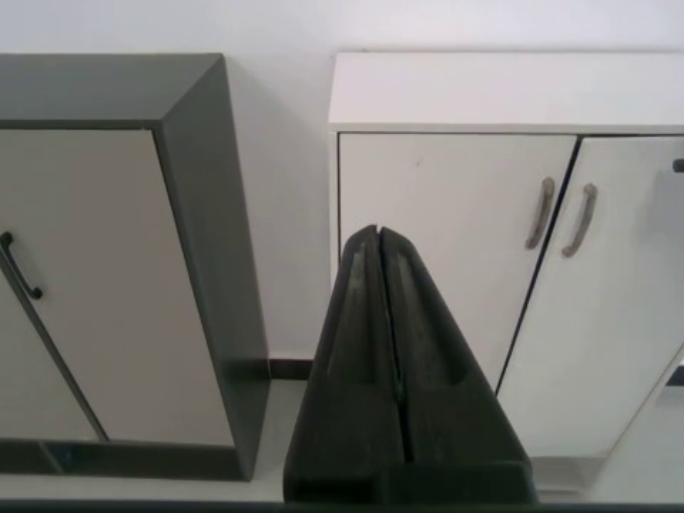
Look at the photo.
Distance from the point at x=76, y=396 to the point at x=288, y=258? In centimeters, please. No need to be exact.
44 centimeters

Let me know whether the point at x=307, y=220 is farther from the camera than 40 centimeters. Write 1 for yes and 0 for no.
1

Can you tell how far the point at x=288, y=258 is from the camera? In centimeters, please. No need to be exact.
93 centimeters

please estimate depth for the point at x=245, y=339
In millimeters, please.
876 millimeters

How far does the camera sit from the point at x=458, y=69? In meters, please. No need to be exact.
0.62 meters

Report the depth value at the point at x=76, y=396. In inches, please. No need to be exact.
31 inches

